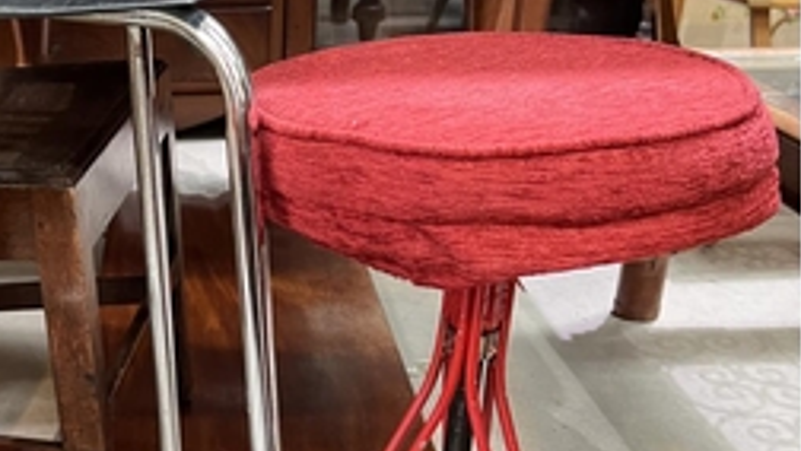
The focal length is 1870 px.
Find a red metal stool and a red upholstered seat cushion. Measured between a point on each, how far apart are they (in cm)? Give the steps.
Red metal stool: at (468, 233), depth ≈ 116.1 cm
Red upholstered seat cushion: at (513, 154), depth ≈ 113.9 cm
Difference in the image plane ≈ 5.2 cm
Depth difference = 116.1 - 113.9 = 2.2 cm
Straight-line distance = sqrt(difference in the image plane^2 + depth difference^2) = sqrt(5.2^2 + 2.2^2) = 5.6 cm
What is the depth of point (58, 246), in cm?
174.0
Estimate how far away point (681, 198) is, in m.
1.18
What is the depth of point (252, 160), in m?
1.24
